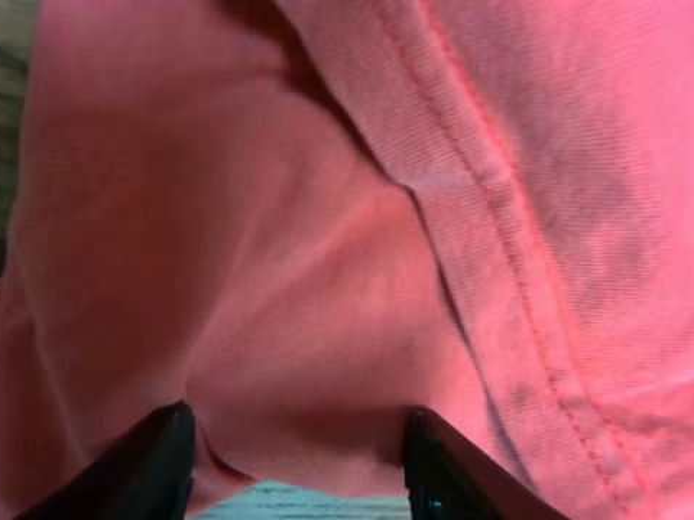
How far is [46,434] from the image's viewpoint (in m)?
0.08

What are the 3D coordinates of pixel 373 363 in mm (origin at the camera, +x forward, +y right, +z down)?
(99, 5, 22)

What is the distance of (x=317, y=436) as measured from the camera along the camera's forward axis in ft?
0.32

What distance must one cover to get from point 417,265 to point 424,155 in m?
0.02

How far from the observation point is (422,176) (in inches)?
3.72

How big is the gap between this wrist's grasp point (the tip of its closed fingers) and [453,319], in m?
0.04

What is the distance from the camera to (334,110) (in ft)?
0.30

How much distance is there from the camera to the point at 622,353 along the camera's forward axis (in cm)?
11.1

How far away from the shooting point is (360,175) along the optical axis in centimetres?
9.3

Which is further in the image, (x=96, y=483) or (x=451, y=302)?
(x=451, y=302)

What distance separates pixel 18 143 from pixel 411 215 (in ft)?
0.25

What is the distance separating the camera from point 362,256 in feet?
0.32

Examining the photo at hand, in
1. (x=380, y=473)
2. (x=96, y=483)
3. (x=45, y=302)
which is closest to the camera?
(x=96, y=483)

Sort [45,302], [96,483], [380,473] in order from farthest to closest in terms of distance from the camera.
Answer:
1. [380,473]
2. [45,302]
3. [96,483]

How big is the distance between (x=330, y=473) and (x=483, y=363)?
4.1 centimetres

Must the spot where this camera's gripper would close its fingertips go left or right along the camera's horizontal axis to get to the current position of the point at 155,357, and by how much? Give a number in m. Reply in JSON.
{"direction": "left", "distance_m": 0.026}

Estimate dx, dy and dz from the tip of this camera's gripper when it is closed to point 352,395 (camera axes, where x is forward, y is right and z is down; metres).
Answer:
(0.005, 0.011, -0.005)

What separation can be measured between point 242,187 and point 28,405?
5.8 centimetres

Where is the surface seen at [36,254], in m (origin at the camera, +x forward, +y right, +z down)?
(0.079, -0.055, -0.001)

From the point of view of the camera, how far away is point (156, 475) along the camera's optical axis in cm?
7.0

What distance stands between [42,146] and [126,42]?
0.02m

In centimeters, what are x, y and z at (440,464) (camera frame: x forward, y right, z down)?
(7.6, 1.5, 3.3)

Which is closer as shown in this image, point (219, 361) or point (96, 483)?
point (96, 483)

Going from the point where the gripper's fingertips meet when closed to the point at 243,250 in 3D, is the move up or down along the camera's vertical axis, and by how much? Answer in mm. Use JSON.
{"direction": "up", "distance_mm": 36}

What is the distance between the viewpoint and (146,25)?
8.0 cm

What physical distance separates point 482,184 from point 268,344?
0.05 meters
